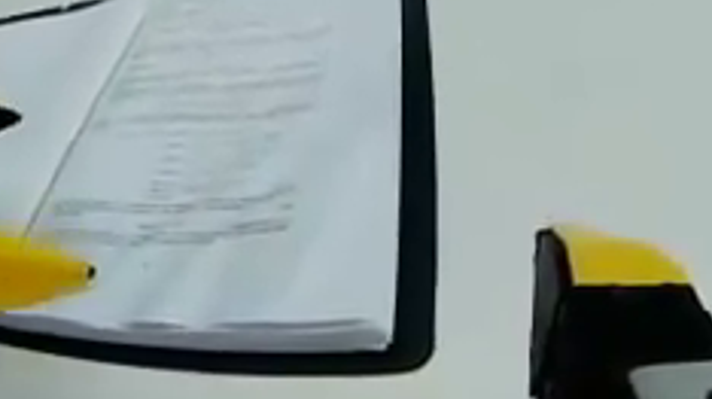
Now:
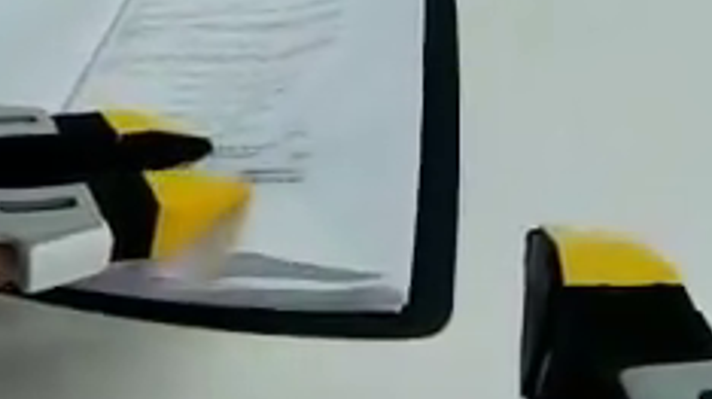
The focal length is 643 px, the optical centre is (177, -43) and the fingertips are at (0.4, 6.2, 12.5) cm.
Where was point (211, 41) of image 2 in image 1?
[198, 101]
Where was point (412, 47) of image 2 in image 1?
[390, 100]
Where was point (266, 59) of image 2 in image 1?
[251, 117]
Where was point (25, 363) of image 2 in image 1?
out of view
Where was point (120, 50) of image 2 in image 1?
[110, 112]
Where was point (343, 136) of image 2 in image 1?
[327, 188]
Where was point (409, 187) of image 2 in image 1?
[390, 233]
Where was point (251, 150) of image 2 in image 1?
[239, 203]
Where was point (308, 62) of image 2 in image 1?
[293, 120]
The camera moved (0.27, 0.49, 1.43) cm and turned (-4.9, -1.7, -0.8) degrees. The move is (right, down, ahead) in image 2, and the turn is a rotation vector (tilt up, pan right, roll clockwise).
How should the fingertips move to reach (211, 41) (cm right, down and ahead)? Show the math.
Same point in image 1: (198, 101)
Lens distortion: small
With the camera's turn undone = (198, 101) rotated by (4.9, 1.7, 0.8) degrees = (215, 45)
Disparity in x = 215 - 211 = 4 px, too small to triangulate
Estimated depth ≈ 34.2 cm
Right of the camera = (x - centre x) · depth / focal length = (211 - 177) · 34.2 / 643 = 1.8 cm
Down from the camera = (y - centre y) · depth / focal length = (41 - (-43)) · 34.2 / 643 = 4.5 cm
Offset = (right, down, depth) - fingertips = (1.8, 4.5, 34.2) - (0.4, 6.2, 12.5) = (1.4, -1.7, 21.7) cm
Is that point where the fingertips would close? no
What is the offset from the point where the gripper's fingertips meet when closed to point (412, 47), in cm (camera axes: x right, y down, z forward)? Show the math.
Same point in image 1: (390, 100)
Lens distortion: too large to triangulate
Estimated depth ≈ 28.0 cm
Right of the camera ≈ 10.8 cm
Down from the camera ≈ 4.1 cm
Offset = (right, down, depth) - fingertips = (10.8, 4.1, 28.0) - (0.4, 6.2, 12.5) = (10.4, -2.1, 15.5) cm
Is that point where the fingertips would close? no
